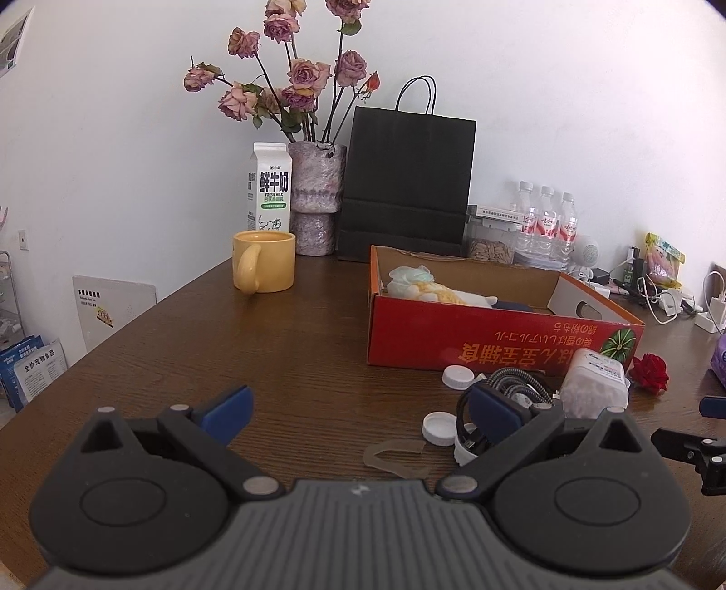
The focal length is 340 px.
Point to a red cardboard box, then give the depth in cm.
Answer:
(499, 336), 30.1 cm

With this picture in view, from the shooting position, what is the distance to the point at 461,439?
0.205 meters

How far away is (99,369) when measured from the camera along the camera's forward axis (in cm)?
24.5

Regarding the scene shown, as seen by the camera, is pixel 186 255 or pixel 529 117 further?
pixel 186 255

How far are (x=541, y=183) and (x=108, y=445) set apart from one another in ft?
2.951

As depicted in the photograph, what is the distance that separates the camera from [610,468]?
0.171 feet

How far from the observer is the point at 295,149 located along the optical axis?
628 millimetres

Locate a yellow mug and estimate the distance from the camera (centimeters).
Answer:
[263,266], 45.9 centimeters

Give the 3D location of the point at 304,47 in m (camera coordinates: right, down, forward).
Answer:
(-0.139, -0.621, 0.645)

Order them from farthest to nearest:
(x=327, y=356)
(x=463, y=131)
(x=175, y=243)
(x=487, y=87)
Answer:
(x=175, y=243), (x=487, y=87), (x=463, y=131), (x=327, y=356)

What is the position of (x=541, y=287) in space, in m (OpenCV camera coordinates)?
(0.304, -0.026, 0.515)

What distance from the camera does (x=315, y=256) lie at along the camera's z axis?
27.95 inches

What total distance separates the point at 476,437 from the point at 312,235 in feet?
1.890

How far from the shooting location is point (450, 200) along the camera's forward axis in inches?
25.58

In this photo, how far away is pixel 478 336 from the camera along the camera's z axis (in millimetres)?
301

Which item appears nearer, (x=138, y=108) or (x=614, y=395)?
(x=614, y=395)

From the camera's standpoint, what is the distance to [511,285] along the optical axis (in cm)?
51.5

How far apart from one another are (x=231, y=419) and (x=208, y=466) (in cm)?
4.8

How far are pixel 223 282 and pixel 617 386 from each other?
53.2 centimetres

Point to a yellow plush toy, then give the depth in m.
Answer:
[436, 291], 0.365 m
